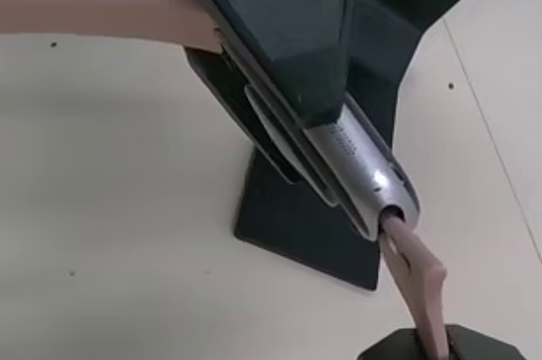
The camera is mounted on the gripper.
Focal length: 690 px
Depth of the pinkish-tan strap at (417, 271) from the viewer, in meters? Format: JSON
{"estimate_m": 0.084}
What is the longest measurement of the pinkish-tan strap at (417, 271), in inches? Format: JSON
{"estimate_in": 0.7}
